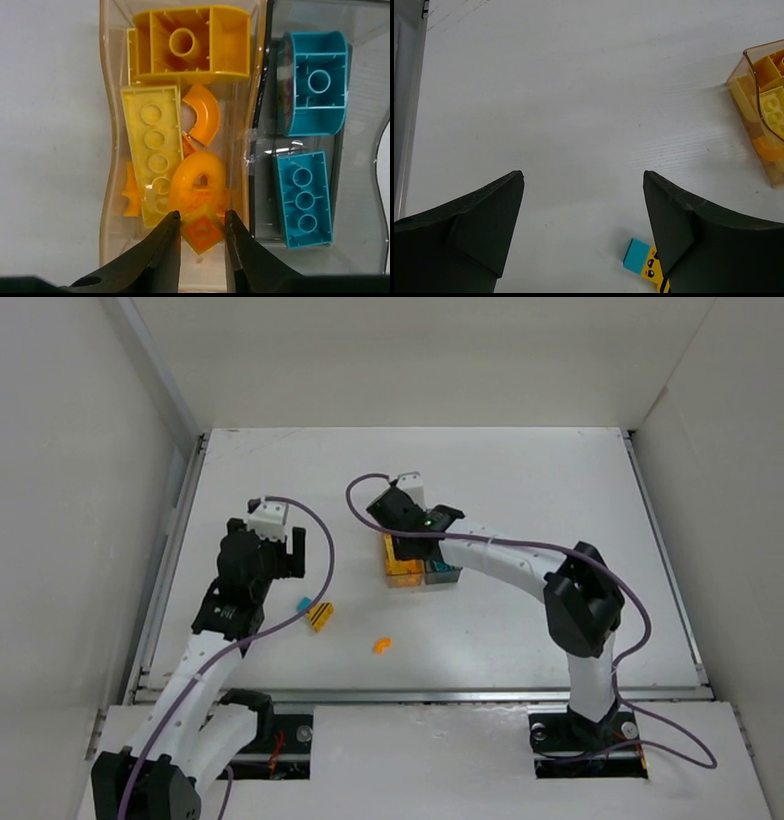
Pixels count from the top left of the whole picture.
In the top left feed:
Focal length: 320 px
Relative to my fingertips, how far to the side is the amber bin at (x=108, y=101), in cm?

6.1 cm left

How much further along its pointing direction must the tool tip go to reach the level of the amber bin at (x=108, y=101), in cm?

8.6 cm

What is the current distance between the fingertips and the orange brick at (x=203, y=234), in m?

0.007 m

